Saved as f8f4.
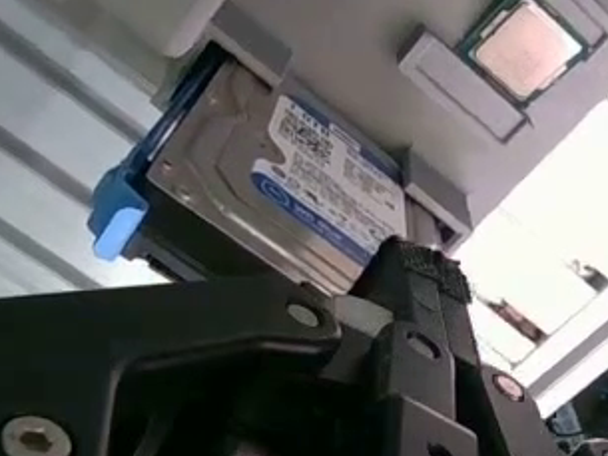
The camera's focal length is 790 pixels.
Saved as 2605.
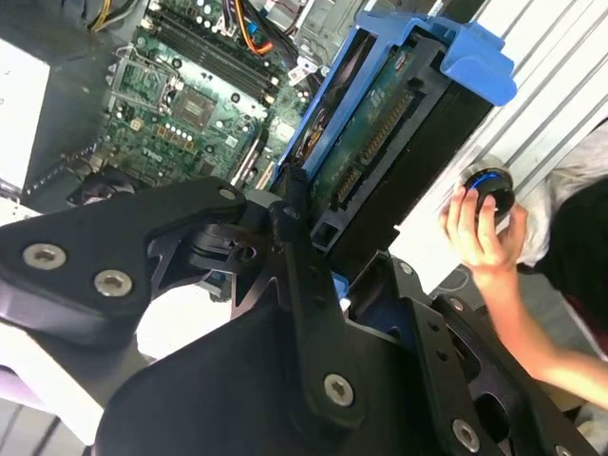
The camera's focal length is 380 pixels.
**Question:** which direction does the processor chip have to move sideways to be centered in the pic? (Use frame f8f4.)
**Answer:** left

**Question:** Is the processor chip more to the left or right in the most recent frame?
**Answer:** left

